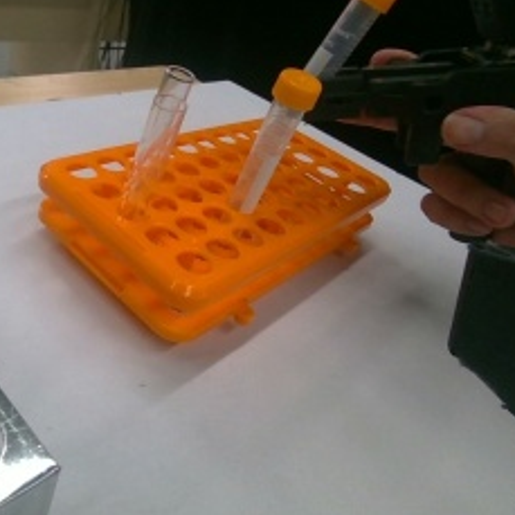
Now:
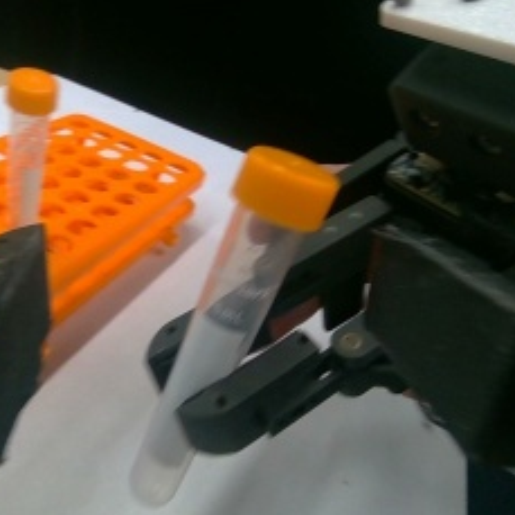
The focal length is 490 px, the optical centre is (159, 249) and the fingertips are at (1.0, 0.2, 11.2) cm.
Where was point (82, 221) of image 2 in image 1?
[289, 211]
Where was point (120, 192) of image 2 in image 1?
[317, 192]
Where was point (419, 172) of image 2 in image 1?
out of view
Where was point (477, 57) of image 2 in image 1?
out of view
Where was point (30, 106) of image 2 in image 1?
[294, 101]
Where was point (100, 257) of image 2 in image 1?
[302, 246]
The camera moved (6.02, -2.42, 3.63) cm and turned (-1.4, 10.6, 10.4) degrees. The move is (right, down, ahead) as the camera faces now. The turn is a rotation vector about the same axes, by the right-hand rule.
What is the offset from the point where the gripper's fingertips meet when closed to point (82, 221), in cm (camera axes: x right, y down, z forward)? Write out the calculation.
Same point in image 1: (289, 211)
Lens distortion: small
Without the rotation = (289, 211) rotated by (1.4, -10.6, -10.4) degrees = (186, 186)
Disparity in x = 186 - 82 = 104 px
Pixels from centre = 186 - 159 = 27 px
Depth = (focal length * move right - pixels from centre * move ahead) / disparity = (490 * 6.02 - 27 * 3.63) / 104 = (2949.8 - 98.01) / 104 = 2851.79 / 104 = 27.4 cm
Right of the camera = (x - centre x) * depth / focal length = (82 - 159) * 27.4 / 490 = -4.3 cm
Down from the camera = (y - centre y) * depth / focal length = (221 - 249) * 27.4 / 490 = -1.6 cm
Offset = (right, down, depth) - fingertips = (-4.3, -1.6, 27.4) - (1.0, 0.2, 11.2) = (-5.3, -1.8, 16.2) cm
Would the fingertips close on that exact spot? no
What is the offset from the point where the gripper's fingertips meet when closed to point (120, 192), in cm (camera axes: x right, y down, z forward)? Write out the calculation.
Same point in image 1: (317, 192)
Lens distortion: small
Without the rotation = (317, 192) rotated by (1.4, -10.6, -10.4) degrees = (209, 164)
Disparity in x = 209 - 120 = 89 px
Pixels from centre = 209 - 159 = 50 px
Depth = (focal length * move right - pixels from centre * move ahead) / disparity = (490 * 6.02 - 50 * 3.63) / 89 = (2949.8 - 181.5) / 89 = 2768.3 / 89 = 31.1 cm
Right of the camera = (x - centre x) * depth / focal length = (120 - 159) * 31.1 / 490 = -2.5 cm
Down from the camera = (y - centre y) * depth / focal length = (192 - 249) * 31.1 / 490 = -3.6 cm
Offset = (right, down, depth) - fingertips = (-2.5, -3.6, 31.1) - (1.0, 0.2, 11.2) = (-3.5, -3.8, 19.9) cm
Would the fingertips close on that exact spot? no
